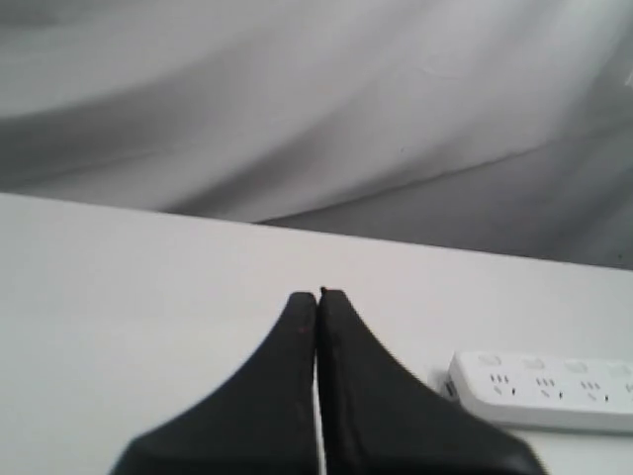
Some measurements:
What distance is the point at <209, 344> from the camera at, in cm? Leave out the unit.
44.7
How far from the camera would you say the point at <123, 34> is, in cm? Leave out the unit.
69.0
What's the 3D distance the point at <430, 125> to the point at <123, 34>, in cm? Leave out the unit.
47.8
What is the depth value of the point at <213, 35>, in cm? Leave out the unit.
70.0
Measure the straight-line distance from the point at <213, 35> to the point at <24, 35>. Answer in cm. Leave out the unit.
25.7
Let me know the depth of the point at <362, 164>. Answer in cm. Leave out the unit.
80.1
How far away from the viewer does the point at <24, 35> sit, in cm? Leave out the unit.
67.9
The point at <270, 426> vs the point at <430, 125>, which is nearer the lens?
point at <270, 426>
